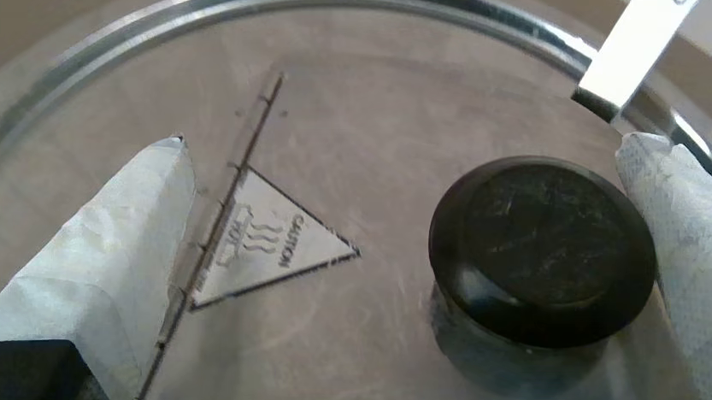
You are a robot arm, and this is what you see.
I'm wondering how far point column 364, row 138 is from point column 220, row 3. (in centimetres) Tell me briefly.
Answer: Close to 7.2cm.
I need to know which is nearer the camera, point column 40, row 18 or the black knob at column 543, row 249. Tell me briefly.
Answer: The black knob at column 543, row 249, it seems.
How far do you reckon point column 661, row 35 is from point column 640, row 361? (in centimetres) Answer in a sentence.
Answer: My estimate is 9.1cm.
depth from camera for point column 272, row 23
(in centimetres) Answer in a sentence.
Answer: Point column 272, row 23 sits about 19.5cm away.
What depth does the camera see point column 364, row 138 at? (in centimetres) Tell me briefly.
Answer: Roughly 17.6cm from the viewpoint.
